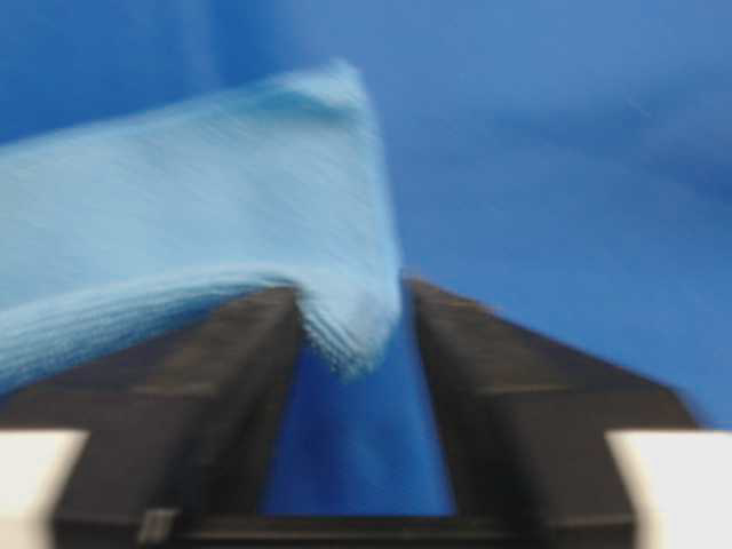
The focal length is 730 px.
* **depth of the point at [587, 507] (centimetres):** 8.6
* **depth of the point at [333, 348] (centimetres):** 19.2
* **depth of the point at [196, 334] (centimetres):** 12.0
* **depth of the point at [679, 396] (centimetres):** 9.4
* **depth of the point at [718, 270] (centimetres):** 19.3
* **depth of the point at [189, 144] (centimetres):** 20.5
